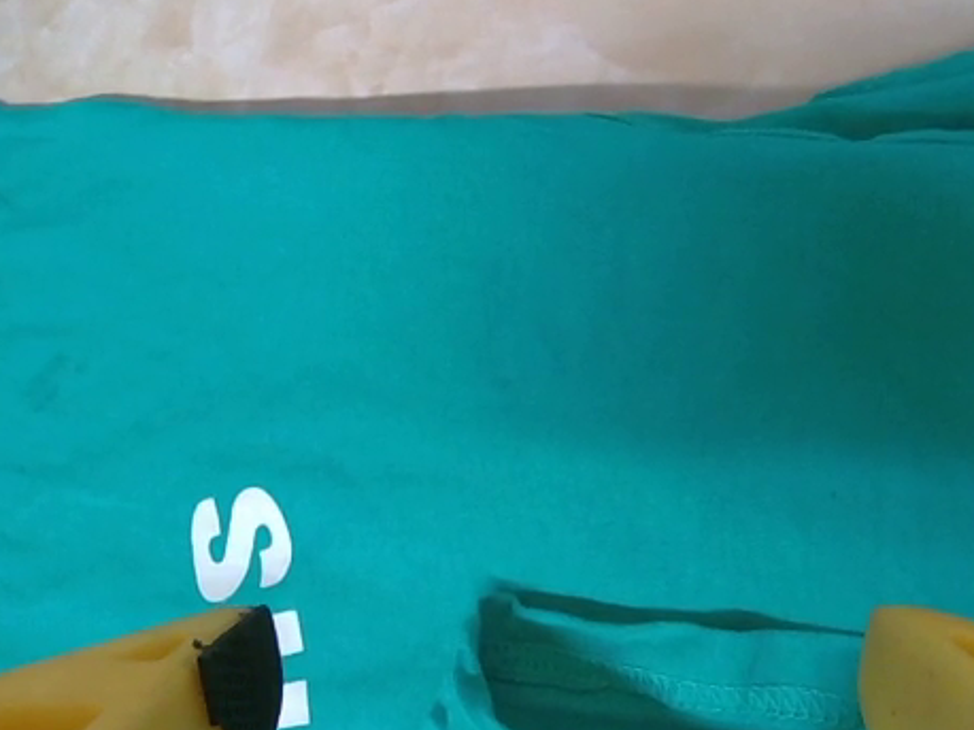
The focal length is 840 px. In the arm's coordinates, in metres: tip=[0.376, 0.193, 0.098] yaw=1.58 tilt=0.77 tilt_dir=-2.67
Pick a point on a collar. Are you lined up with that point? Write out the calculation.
Collar: at (649, 690)
Where the gripper would land if it went straight down: (727, 594)
Offset right in the image ≈ -0.017 m
Offset up in the image ≈ -0.019 m
Image right, in the arm's axes = (cos(yaw), sin(yaw)) = (cos(1.58), sin(1.58)) = (-0.009, 1.000)
Image up, in the arm's axes = (-sin(yaw), cos(yaw)) = (-1.000, -0.009)
Move = offset right · image right + offset up · image up = -0.017 · (-0.009, 1.000) + (-0.019) · (-1.000, -0.009) = (0.019, -0.017) m
Goal = tip + move = (0.376, 0.193) + (0.019, -0.017) = (0.395, 0.176) m
Length of the move = √(0.019² + (-0.017)²) = 0.025 m
Lined up (within 0.02 m)? 0.025 ≥ 0.02, so no
